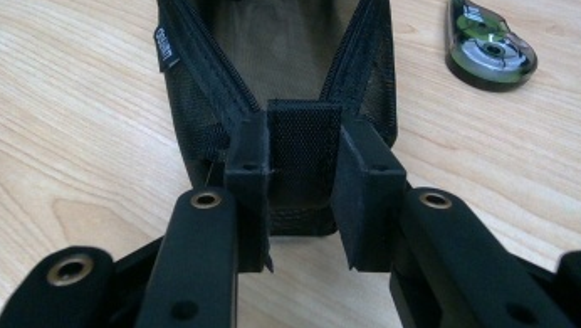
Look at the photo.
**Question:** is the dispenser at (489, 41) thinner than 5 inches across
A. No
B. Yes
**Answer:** B

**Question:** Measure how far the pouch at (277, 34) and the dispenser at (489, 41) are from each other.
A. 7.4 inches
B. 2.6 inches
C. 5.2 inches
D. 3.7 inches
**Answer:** C

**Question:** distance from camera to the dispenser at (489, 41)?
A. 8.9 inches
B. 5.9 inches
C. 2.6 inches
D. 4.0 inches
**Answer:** A

